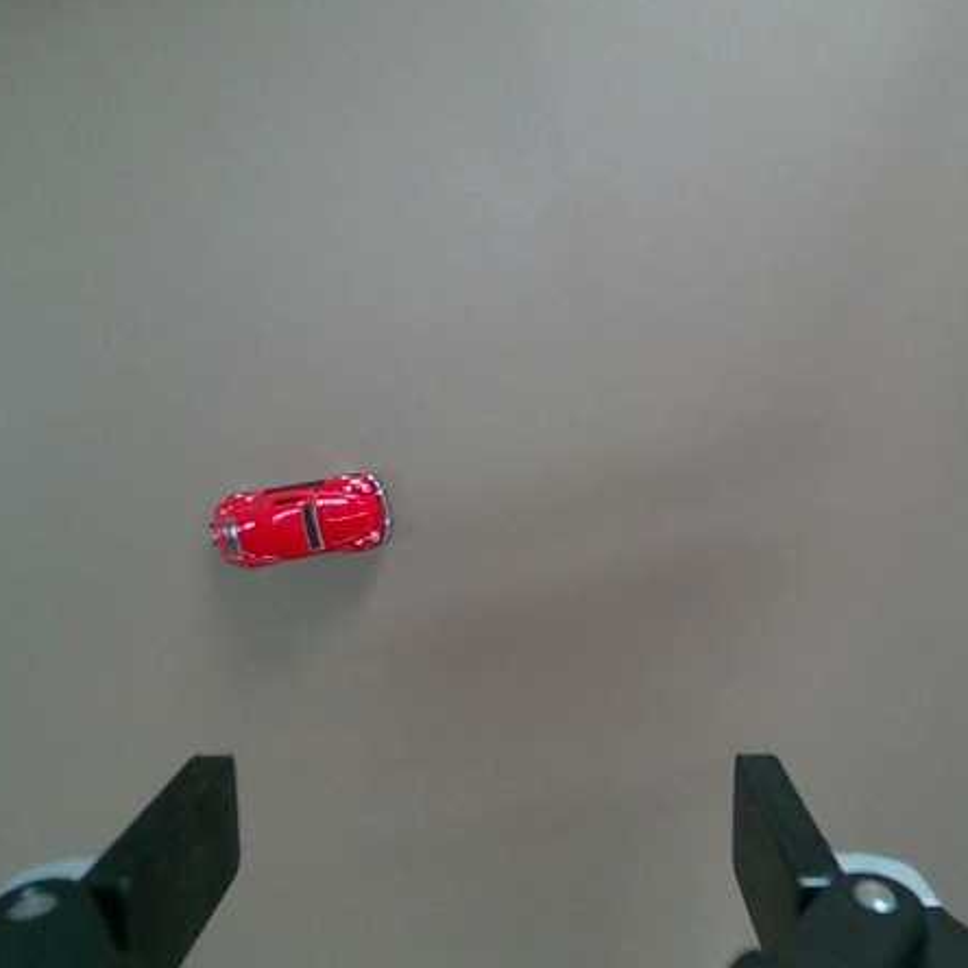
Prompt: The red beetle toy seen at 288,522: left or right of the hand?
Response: left

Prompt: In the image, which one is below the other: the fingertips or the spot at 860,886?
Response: the spot at 860,886

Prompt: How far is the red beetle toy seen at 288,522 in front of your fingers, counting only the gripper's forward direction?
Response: 334 mm

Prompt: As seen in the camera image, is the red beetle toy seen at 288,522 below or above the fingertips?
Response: above

